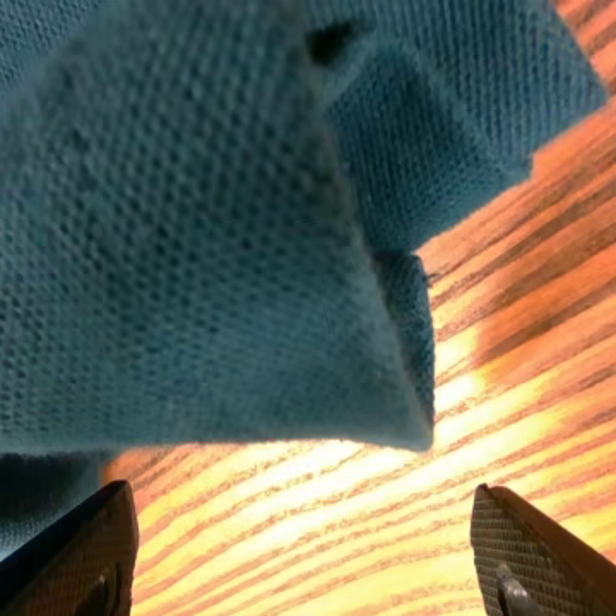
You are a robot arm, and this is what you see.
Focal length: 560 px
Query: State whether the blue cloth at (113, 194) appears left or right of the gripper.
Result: Left.
